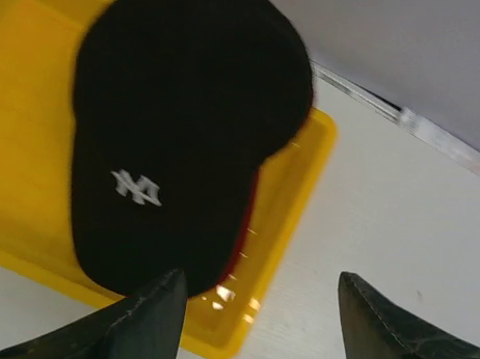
How far is the black hat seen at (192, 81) beyond where the jaws currently end, along the gripper axis (cm)? Tell me briefly.
Something like 17.0 cm.
how much further does the gripper need to advance to be level with the yellow tray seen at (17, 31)
Use cm. Tell me briefly.
Still 31.3 cm.
